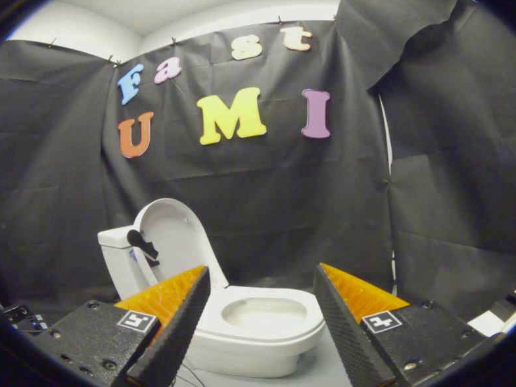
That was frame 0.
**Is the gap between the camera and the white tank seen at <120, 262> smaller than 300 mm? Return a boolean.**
False

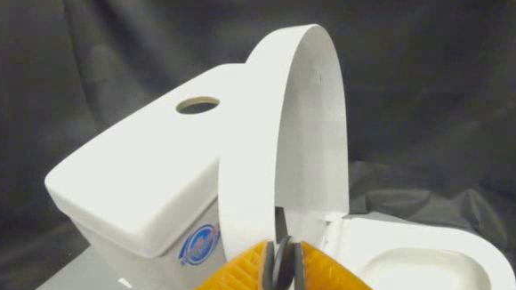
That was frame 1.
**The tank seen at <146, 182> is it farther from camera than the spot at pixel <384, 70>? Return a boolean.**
False

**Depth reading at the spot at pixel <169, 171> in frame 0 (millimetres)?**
1254

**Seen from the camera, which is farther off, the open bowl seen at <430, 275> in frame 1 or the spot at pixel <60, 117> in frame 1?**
spot at pixel <60, 117> in frame 1

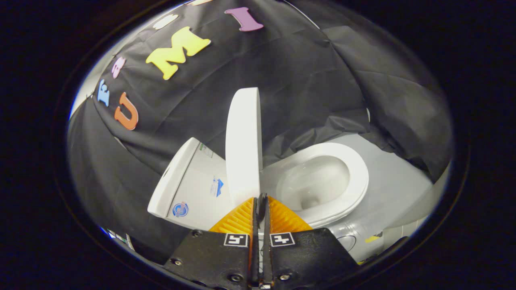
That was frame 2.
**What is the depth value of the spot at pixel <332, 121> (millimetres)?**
1024

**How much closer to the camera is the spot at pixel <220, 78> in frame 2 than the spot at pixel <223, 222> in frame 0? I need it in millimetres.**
564

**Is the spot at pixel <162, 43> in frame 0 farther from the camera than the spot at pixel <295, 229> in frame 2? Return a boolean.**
True

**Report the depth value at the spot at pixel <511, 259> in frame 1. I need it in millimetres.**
700

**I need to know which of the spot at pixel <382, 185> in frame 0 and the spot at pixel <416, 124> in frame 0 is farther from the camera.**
spot at pixel <382, 185> in frame 0

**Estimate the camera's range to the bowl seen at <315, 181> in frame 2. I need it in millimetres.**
524

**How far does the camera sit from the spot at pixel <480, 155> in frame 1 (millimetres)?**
860

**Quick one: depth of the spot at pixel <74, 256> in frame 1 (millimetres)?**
869

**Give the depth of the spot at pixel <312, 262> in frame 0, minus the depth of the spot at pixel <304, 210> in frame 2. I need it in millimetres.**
868

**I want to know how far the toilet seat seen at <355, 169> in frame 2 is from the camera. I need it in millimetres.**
328

